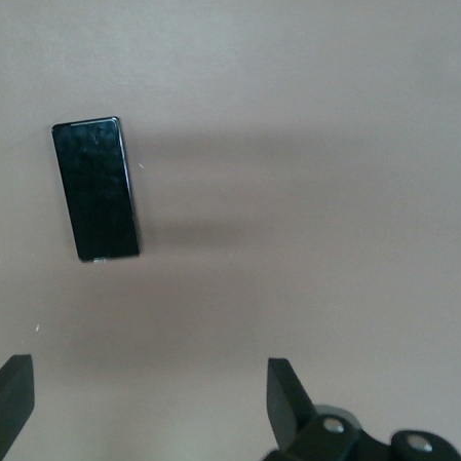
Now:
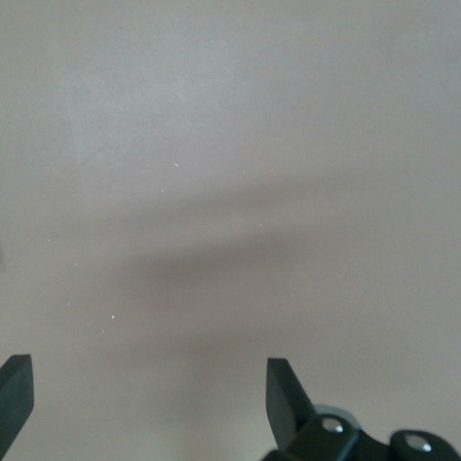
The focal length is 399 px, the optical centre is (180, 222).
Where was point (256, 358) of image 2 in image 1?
[195, 396]
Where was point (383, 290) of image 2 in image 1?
[351, 347]
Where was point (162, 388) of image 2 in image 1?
[83, 411]
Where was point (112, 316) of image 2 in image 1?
[35, 326]
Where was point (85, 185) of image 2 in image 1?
[21, 168]
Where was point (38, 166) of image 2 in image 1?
out of view
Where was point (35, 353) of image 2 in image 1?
out of view
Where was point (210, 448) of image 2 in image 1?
out of view
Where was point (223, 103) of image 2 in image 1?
[212, 99]
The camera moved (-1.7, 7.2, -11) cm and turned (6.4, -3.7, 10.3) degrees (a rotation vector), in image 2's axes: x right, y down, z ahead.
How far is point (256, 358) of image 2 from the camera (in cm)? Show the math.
In image 1: (195, 396)
Lens distortion: small
Without the rotation = (195, 396) rotated by (-6.4, 3.7, -10.3) degrees = (260, 445)
Shift in y = 445 - 358 = 87 px
Pixels from centre = 445 - 222 = 223 px
Depth = (focal length × move down - pixels from centre × move ahead) / shift = (399 × 7.2 - 223 × (-11)) / 87 = (2872.8 - (-2453)) / 87 = 5325.8 / 87 = 61.2 cm
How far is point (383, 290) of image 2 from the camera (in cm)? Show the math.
In image 1: (351, 347)
Lens distortion: small
Without the rotation = (351, 347) rotated by (-6.4, 3.7, -10.3) degrees = (415, 365)
Shift in y = 365 - 290 = 75 px
Pixels from centre = 365 - 222 = 143 px
Depth = (focal length × move down - pixels from centre × move ahead) / shift = (399 × 7.2 - 143 × (-11)) / 75 = (2872.8 - (-1573)) / 75 = 4445.8 / 75 = 59.3 cm
